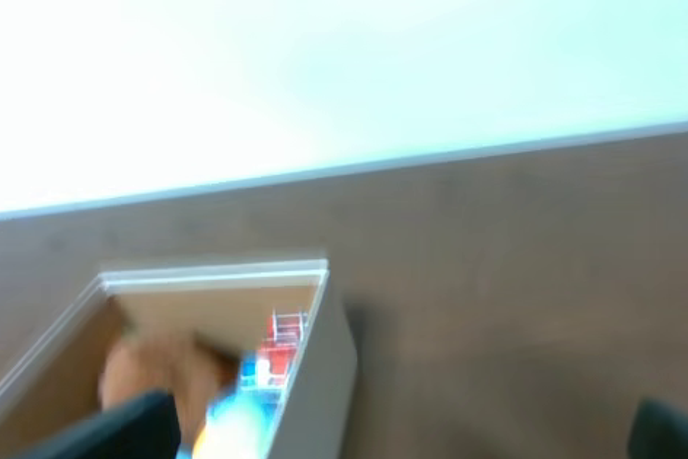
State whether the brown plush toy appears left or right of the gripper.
left
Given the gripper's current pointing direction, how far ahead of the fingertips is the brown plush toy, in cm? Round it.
17
